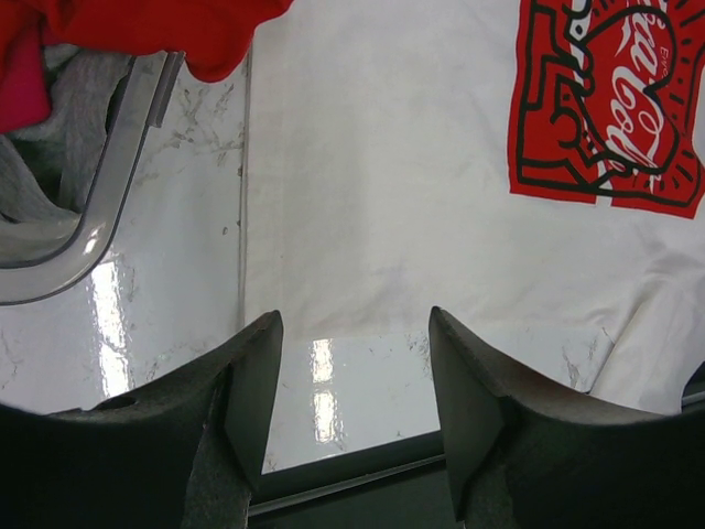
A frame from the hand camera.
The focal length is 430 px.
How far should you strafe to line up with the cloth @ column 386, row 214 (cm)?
right 2.3 cm
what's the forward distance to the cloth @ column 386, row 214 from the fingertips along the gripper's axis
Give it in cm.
16.3 cm
